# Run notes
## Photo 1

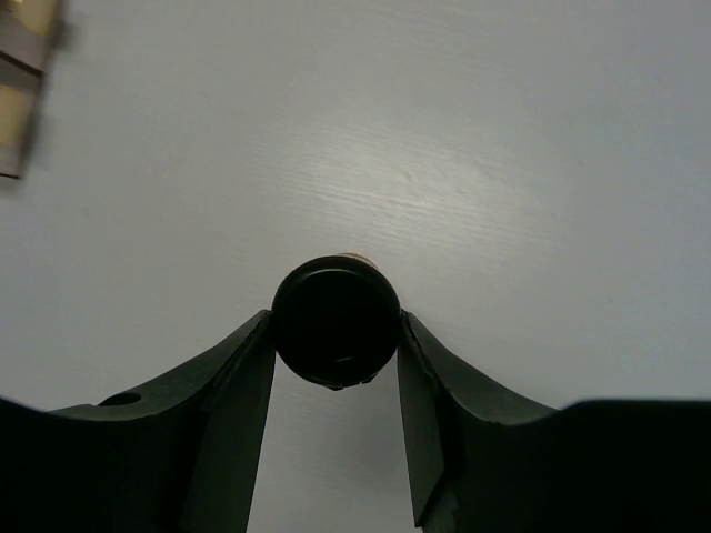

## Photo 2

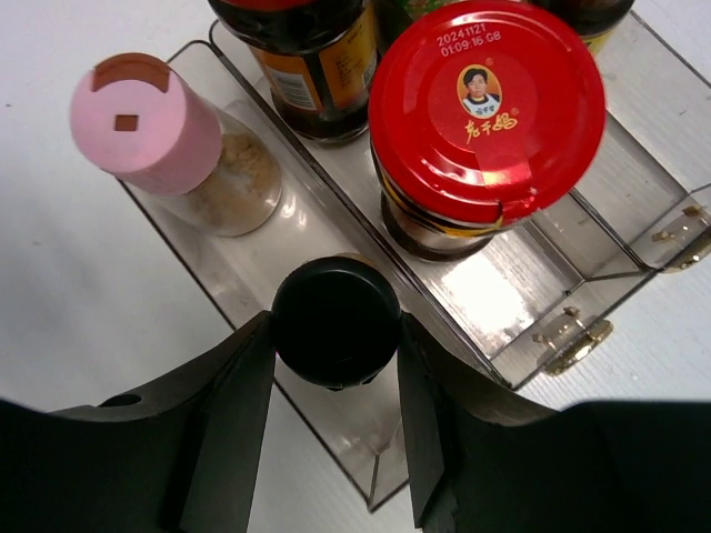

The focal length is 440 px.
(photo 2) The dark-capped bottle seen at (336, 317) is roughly 1.6 inches across.
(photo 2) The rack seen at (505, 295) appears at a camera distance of 9.8 inches.
